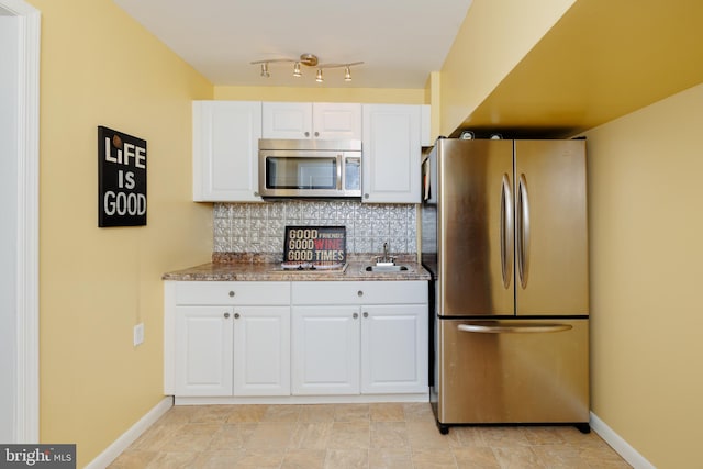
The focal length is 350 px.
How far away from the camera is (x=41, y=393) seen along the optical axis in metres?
1.45

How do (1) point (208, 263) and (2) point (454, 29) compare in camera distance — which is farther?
(1) point (208, 263)

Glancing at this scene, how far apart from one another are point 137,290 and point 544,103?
2463 millimetres

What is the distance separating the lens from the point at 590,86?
59.9 inches

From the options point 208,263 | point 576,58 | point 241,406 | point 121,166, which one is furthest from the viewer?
point 208,263

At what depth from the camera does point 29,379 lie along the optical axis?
1394mm

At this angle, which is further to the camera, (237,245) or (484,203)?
(237,245)

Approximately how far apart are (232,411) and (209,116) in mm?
2153

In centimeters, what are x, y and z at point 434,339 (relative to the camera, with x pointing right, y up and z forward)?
(55, -70, 233)

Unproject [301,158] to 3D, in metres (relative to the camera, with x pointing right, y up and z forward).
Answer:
(-0.39, 0.58, 2.71)

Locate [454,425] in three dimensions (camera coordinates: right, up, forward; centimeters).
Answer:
(63, -116, 214)

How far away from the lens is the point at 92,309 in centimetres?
173

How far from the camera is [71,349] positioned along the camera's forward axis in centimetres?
160

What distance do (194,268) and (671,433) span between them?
294 cm

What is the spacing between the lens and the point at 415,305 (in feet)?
7.88

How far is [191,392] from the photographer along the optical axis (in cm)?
238

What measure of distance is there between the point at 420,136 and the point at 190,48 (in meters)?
1.75

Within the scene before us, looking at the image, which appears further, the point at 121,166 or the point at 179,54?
the point at 179,54

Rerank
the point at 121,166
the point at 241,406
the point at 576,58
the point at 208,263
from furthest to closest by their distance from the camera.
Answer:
the point at 208,263, the point at 241,406, the point at 121,166, the point at 576,58

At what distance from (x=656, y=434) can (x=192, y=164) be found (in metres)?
3.28

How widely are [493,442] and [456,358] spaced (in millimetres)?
498

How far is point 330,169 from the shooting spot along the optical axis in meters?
2.71

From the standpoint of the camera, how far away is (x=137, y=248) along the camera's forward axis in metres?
2.08
